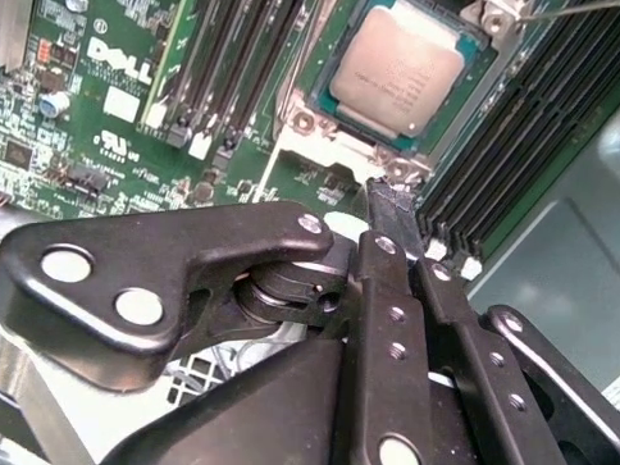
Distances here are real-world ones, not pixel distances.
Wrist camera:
the point at (x=393, y=375) distance from the point at (x=128, y=314) = 4 centimetres
depth reading for the point at (x=128, y=314) = 7 centimetres
how much farther the point at (x=545, y=0) is than the point at (x=340, y=245) = 6 centimetres
the point at (x=393, y=375) depth value = 8 centimetres
estimated 3D distance, the point at (x=434, y=53) to the point at (x=340, y=245) = 11 centimetres
